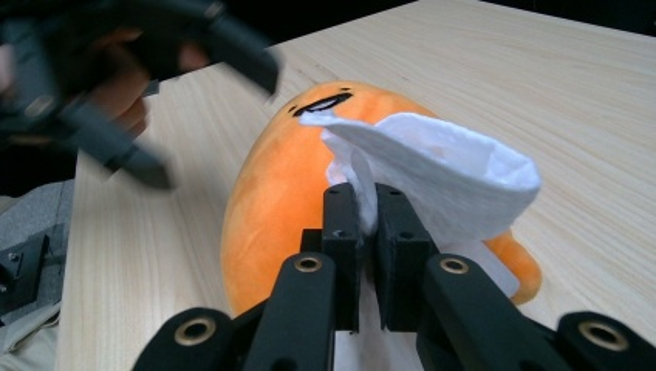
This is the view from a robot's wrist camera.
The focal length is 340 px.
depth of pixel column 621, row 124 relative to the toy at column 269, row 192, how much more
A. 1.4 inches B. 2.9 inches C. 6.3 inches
C

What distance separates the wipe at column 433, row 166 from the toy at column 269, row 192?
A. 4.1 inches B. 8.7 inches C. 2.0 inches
C

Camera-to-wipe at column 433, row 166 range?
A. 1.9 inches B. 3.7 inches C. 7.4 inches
B

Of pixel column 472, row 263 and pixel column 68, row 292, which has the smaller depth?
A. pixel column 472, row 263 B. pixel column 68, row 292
A

